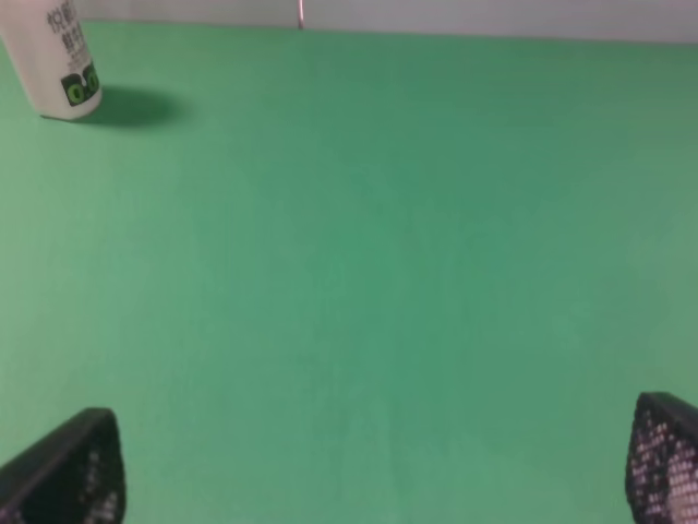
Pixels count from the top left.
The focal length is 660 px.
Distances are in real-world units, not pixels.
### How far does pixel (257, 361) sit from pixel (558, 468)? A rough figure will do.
Approximately 0.18m

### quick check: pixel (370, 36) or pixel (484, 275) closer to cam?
Pixel (484, 275)

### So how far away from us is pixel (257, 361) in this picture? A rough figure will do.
Approximately 0.41m

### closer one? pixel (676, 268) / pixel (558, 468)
Pixel (558, 468)

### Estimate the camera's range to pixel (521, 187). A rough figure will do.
Approximately 0.52m

